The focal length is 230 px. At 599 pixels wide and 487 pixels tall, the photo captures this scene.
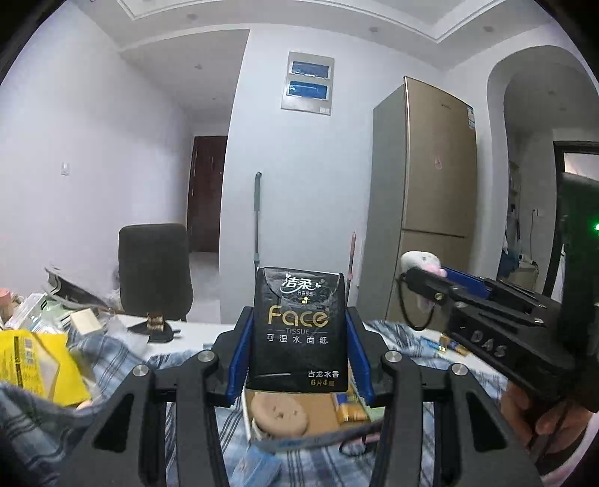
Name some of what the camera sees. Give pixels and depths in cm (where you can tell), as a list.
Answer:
- yellow bag (34, 367)
- blue tissue pack (257, 466)
- cardboard box (318, 412): 27.9 cm
- blue plaid cloth (112, 360)

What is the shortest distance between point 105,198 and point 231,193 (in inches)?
54.33

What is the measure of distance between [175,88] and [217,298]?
2723mm

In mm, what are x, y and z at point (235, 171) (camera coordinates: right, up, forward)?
(-401, 512, 1341)

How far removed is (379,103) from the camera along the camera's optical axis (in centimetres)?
120.9

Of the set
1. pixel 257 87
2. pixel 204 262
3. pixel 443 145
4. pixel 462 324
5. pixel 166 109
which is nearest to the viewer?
pixel 462 324

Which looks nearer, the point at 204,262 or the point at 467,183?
the point at 467,183

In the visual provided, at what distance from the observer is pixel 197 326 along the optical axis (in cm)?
48.4

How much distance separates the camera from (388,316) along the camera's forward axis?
3.655 feet

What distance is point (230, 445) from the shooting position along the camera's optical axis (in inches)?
8.02

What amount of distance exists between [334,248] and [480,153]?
50.60 inches

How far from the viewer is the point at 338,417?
0.861 ft

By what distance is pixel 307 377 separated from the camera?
90 millimetres

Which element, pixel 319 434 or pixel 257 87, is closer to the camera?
pixel 319 434

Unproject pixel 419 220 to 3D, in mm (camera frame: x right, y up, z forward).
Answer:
(583, 155, 1003)

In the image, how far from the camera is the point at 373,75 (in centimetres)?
126.7

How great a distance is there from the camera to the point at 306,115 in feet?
4.298

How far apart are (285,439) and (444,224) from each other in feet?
3.873
